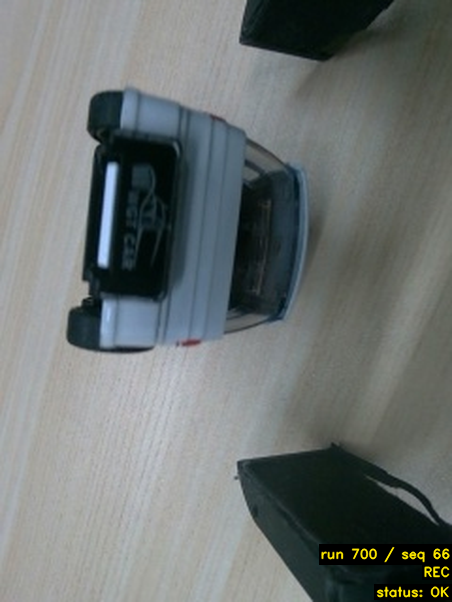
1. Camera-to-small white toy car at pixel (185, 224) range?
About 0.058 m.
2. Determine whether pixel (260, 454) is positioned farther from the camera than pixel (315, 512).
Yes
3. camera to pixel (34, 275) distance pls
0.144 m, roughly.
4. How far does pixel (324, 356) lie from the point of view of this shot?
The depth is 0.099 m.
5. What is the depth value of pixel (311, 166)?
0.099 m from the camera.
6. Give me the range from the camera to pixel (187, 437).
The camera is 0.117 m from pixel (187, 437).
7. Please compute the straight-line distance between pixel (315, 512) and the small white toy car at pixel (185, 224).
The distance is about 0.048 m.
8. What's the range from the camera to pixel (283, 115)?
0.102 m or so.
